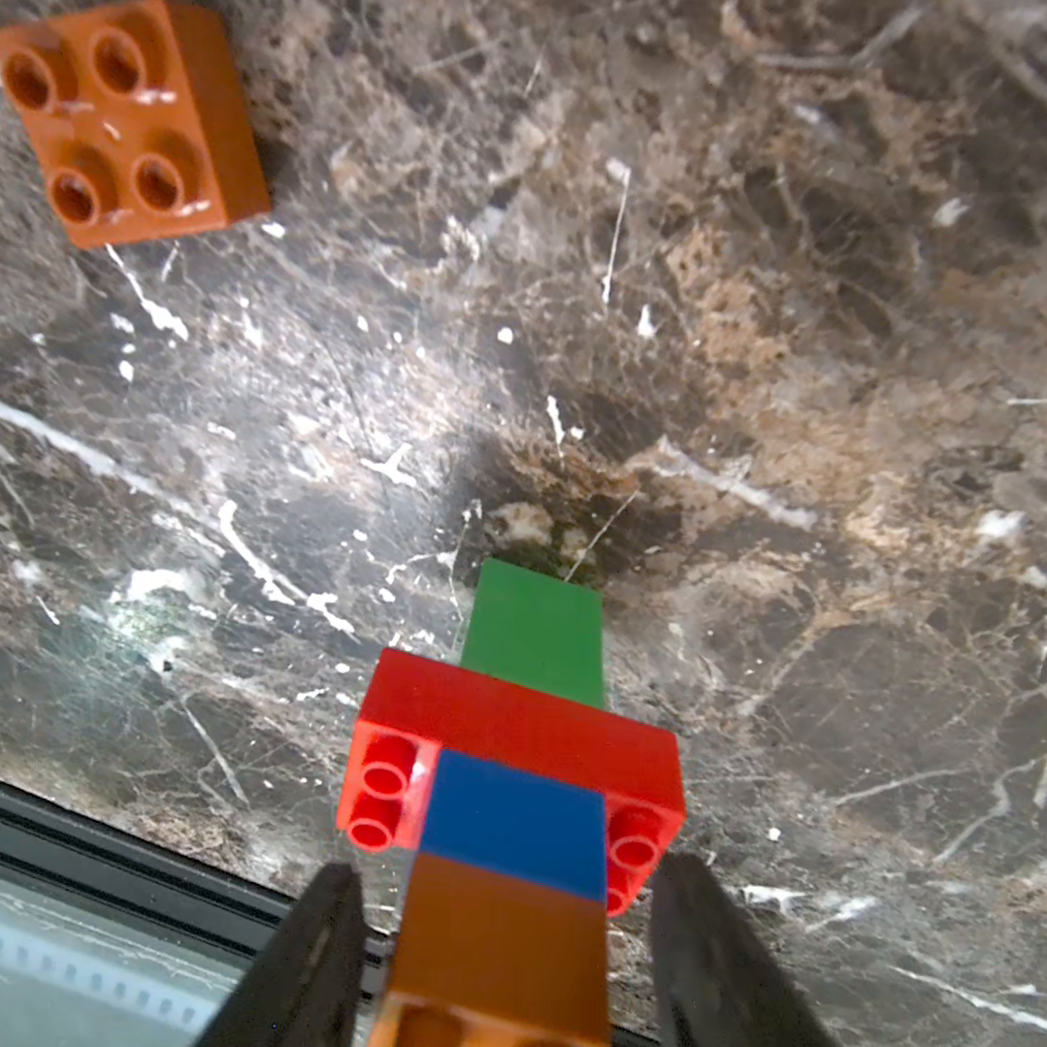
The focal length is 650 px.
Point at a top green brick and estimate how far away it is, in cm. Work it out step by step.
Position in the image: (536, 625)
Endpoints: (473, 612), (602, 650)
Size in pixels = √((602 − 473)² + (650 − 612)²) = 134 px
Real size ≈ 3.1 cm
Distance from the camera = focal length × real size ÷ size in pixels = 650 × 3.1 ÷ 134 = 15.0 cm
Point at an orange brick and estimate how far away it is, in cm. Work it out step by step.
Position in the image: (121, 82)
Endpoints: (34, 148), (241, 94)
Size in pixels = √((241 − 34)² + (148 − 94)²) = 214 px
Real size ≈ 3.6 cm
Distance from the camera = focal length × real size ÷ size in pixels = 650 × 3.6 ÷ 214 = 10.9 cm
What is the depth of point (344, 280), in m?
0.14
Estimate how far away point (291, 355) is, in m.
0.15
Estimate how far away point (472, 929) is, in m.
0.10
